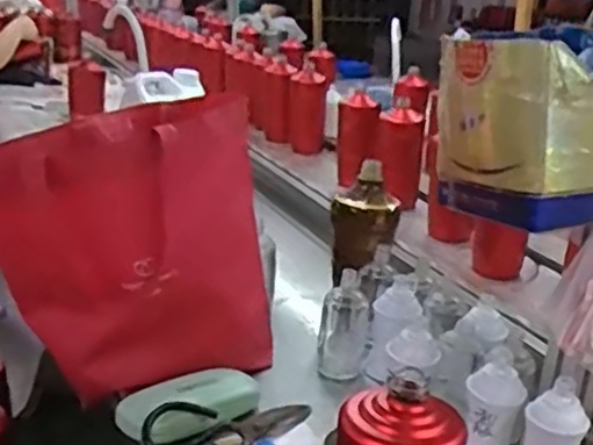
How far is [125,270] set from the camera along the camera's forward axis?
0.751 metres

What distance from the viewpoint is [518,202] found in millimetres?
595

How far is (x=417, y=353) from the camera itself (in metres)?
0.761

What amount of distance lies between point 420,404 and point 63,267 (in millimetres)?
395

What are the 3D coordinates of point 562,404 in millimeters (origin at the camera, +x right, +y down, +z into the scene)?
(232, 159, 648)

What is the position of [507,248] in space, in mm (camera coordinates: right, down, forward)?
(308, 39, 1112)

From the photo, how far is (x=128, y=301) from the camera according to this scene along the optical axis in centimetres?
76.9

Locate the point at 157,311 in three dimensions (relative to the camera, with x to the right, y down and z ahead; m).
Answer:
(-0.140, 0.093, 0.789)

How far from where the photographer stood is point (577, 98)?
0.556m

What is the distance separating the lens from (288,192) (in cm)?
156.7

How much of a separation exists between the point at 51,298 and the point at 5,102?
55.01 inches

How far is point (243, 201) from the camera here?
2.715ft

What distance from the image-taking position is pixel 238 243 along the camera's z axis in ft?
2.690

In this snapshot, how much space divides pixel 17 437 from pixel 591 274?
1.473 metres

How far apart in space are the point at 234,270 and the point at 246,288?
33 mm

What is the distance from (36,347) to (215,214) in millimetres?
1296

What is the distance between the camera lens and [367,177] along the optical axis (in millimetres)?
999

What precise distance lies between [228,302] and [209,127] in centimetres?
18.3
